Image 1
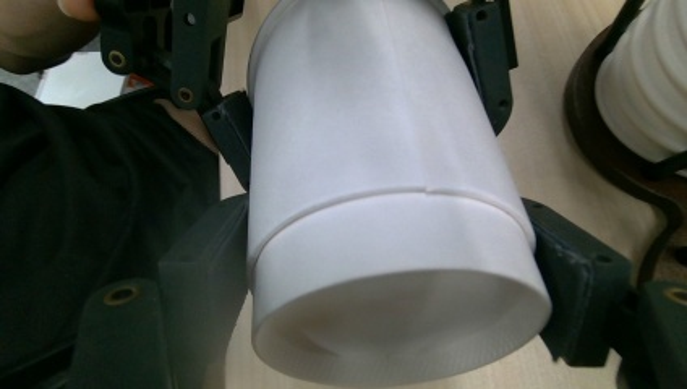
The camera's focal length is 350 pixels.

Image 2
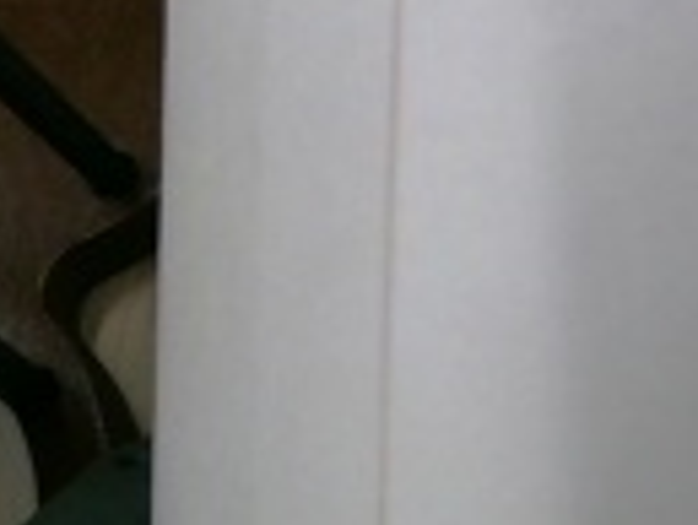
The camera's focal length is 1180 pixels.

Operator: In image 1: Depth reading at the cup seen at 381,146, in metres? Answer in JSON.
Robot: {"answer_m": 0.064}
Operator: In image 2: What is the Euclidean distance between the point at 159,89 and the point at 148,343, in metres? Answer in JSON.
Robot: {"answer_m": 0.044}
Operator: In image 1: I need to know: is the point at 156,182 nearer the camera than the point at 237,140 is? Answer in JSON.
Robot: {"answer": false}
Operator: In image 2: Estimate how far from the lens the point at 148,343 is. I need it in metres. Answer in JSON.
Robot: {"answer_m": 0.197}
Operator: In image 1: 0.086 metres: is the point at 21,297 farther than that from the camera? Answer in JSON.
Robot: {"answer": true}
